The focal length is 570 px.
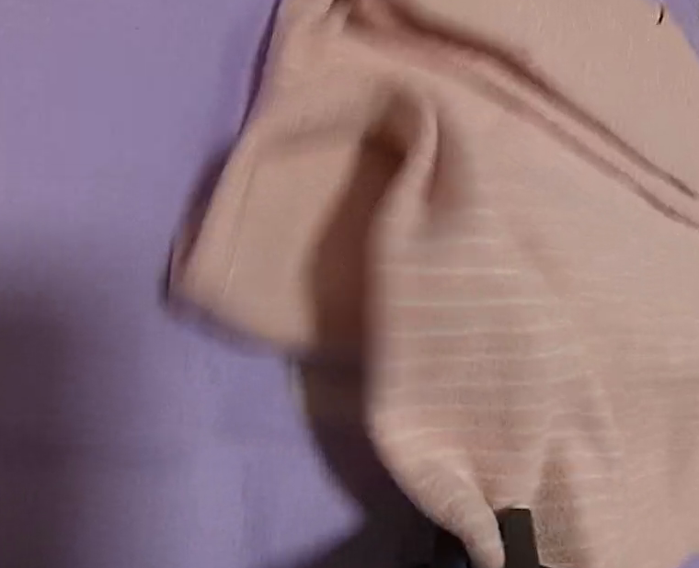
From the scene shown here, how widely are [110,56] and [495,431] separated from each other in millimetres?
126

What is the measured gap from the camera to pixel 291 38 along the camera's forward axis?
0.14 meters

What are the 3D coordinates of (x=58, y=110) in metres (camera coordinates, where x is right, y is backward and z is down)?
(-0.064, -0.105, -0.038)

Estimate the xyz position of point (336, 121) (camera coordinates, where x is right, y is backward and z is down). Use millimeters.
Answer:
(-5, -138, -40)

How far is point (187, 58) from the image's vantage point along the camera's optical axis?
12.5cm

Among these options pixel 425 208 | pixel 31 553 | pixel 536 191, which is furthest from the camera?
pixel 536 191

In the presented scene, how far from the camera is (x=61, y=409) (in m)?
0.09

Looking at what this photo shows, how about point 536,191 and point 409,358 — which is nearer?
point 409,358

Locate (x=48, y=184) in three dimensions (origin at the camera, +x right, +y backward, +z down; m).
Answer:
(-0.062, -0.101, -0.022)

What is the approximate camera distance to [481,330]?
0.414 ft

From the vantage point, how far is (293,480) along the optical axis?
0.11 meters

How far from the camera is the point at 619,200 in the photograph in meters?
0.21

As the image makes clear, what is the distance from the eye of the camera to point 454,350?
0.12 meters

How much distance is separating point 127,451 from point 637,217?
21.4 cm

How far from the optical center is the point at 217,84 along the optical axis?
0.421ft

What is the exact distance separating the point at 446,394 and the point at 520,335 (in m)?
0.02

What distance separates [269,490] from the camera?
4.30 inches

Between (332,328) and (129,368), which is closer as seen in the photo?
(129,368)

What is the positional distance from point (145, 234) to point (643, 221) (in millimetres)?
201

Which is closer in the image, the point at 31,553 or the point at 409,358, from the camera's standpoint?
the point at 31,553

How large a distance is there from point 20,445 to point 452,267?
10.0 centimetres

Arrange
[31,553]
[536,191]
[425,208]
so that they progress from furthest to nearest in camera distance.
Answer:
[536,191], [425,208], [31,553]
